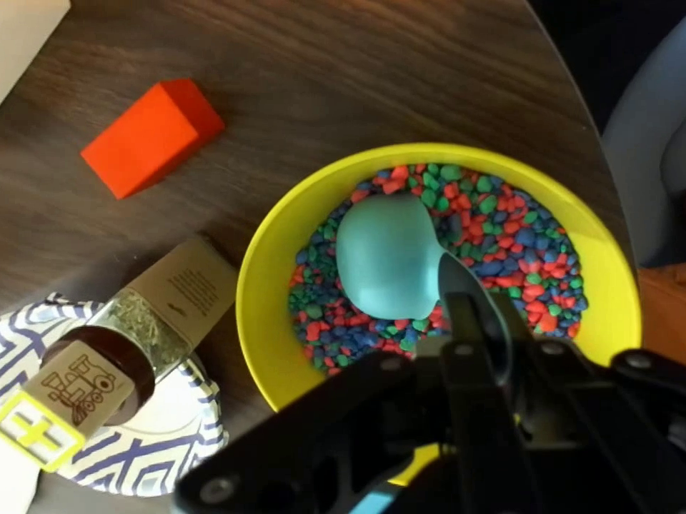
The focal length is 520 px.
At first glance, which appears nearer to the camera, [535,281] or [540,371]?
[540,371]

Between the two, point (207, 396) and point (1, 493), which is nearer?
point (207, 396)

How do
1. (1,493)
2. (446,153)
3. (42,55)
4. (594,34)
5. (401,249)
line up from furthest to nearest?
(594,34) → (1,493) → (42,55) → (401,249) → (446,153)

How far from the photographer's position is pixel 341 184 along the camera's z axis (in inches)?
9.06

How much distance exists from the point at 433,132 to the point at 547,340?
6.20 inches

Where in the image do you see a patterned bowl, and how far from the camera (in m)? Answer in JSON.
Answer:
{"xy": [142, 467], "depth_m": 0.368}

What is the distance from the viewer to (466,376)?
111 mm

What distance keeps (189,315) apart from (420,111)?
0.153 m

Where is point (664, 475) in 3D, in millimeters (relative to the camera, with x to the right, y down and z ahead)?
(47, 32, 73)

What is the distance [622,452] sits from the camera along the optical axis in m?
0.081

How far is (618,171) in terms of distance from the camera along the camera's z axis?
2.520ft

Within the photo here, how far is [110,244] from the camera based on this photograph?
34.1cm

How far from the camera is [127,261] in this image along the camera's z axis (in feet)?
1.126

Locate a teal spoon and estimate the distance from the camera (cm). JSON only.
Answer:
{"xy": [386, 257], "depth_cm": 21.9}

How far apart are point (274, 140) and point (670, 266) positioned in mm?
687

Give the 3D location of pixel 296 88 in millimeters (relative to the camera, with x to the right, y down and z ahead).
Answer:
(-23, -86, 269)

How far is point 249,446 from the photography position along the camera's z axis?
3.70 inches

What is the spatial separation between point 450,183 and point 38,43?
0.752 ft

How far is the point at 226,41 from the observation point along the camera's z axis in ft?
0.883
